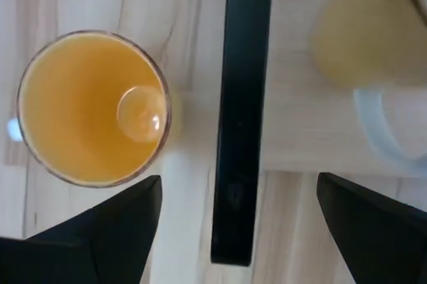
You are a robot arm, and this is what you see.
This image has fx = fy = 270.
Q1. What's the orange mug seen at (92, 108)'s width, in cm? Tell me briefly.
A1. About 11.0cm across.

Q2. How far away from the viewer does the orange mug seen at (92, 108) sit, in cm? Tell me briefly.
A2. 19.1cm or so.

